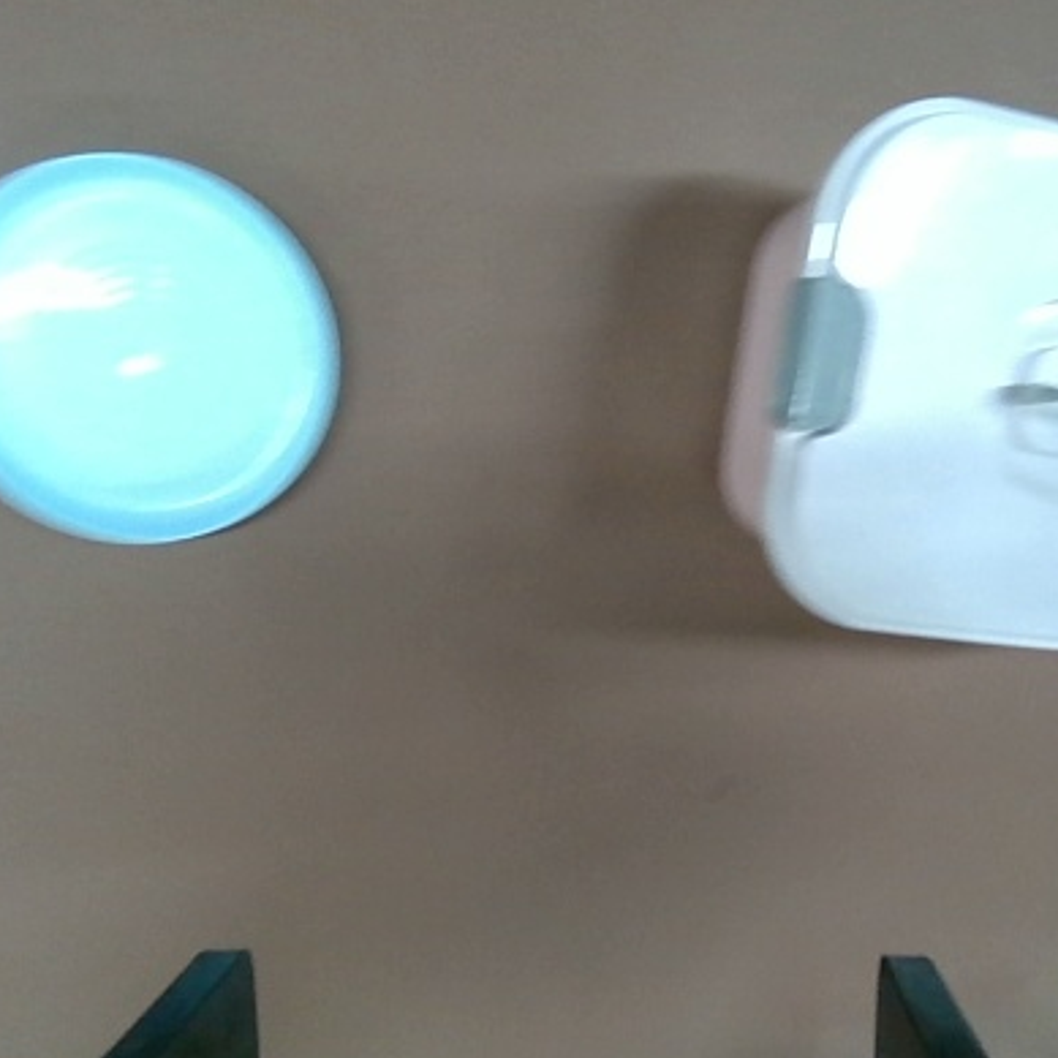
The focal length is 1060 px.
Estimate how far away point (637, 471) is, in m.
0.610
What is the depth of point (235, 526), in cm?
55.9
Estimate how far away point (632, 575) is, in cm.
62.4
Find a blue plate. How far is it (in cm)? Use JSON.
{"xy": [123, 333], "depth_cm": 51.9}
